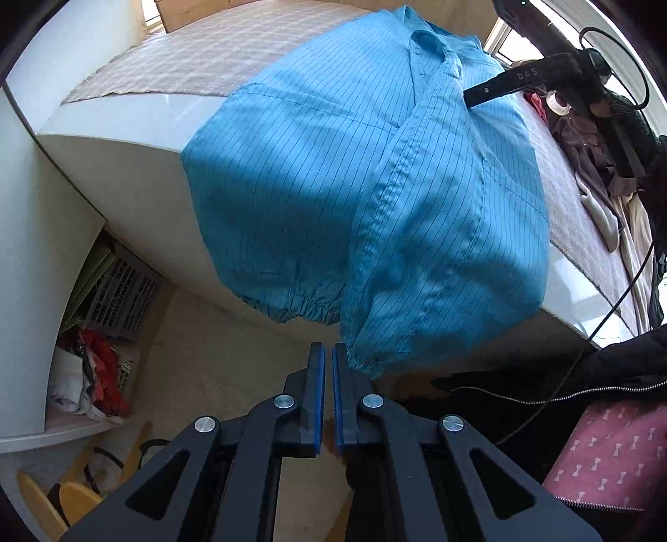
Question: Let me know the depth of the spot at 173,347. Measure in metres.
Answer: 0.873 m

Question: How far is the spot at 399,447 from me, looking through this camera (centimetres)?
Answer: 5.7 cm

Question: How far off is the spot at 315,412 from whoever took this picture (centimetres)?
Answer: 7.4 cm

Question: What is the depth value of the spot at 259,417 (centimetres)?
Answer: 6.8 cm

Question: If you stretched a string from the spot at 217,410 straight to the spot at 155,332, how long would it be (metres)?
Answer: 0.405 m

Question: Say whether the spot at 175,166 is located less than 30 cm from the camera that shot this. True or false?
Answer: True

